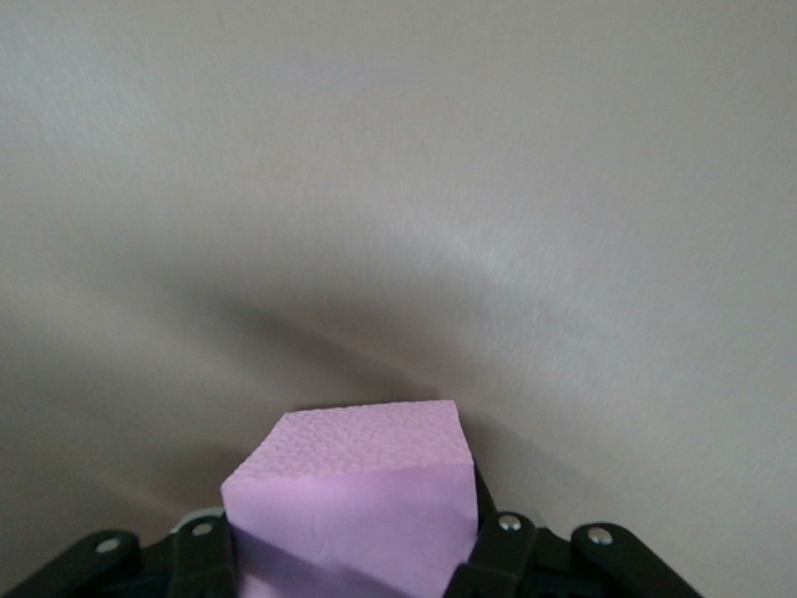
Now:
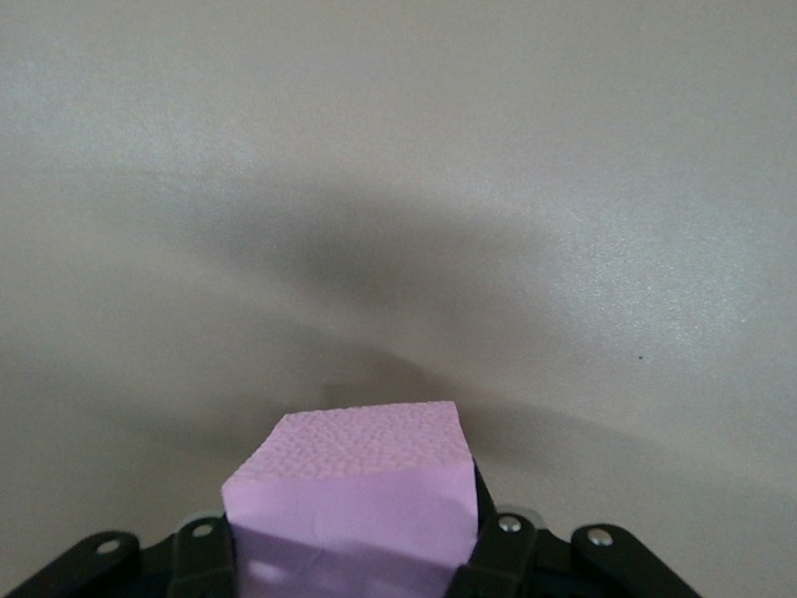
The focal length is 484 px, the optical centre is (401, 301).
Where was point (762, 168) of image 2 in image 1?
out of view
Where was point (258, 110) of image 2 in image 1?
out of view
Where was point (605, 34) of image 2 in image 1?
out of view
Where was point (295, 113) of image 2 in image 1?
out of view
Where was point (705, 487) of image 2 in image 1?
[77, 133]
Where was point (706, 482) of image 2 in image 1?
[79, 128]
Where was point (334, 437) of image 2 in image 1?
moved
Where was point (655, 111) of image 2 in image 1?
out of view
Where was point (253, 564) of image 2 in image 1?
moved
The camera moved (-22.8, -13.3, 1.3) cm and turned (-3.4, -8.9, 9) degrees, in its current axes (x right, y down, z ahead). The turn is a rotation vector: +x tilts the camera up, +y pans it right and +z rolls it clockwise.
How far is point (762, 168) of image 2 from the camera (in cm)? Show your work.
In image 1: out of view, so can't triangulate
Estimated depth ≈ 17.7 cm
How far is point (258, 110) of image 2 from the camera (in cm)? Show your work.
In image 1: out of view, so can't triangulate
Estimated depth ≈ 21.3 cm
